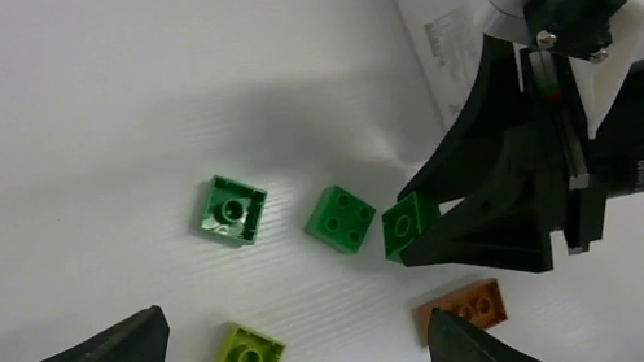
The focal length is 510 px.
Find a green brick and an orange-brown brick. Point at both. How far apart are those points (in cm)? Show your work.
Green brick: pixel (341, 219), depth: about 30.9 cm
Orange-brown brick: pixel (476, 301), depth: about 35.4 cm
Difference in the image plane: about 11.0 cm
Depth difference = 35.4 - 30.9 = 4.5 cm
Distance = sqrt(difference in the image plane^2 + depth difference^2) = sqrt(11.0^2 + 4.5^2) = 11.9 cm
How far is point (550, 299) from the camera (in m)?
0.389
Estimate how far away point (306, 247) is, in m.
0.320
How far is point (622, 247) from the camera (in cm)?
41.8
